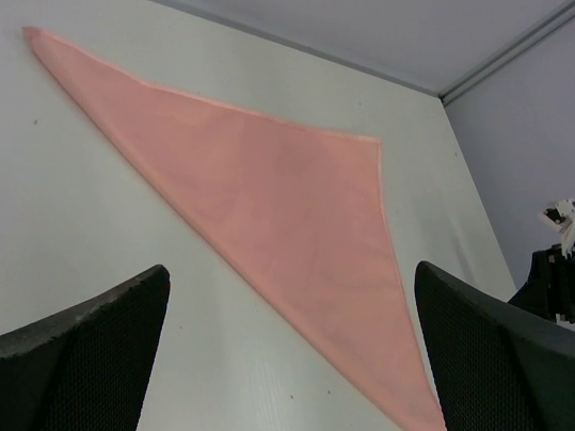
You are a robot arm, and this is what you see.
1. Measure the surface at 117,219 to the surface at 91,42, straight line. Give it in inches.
8.1 in.
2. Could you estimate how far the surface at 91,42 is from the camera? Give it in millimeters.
451 mm.
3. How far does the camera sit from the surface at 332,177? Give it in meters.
0.589 m.
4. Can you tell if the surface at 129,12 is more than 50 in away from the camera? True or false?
False.
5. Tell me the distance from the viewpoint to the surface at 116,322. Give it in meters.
0.106 m.
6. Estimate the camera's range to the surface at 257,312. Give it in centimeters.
43.6 cm.
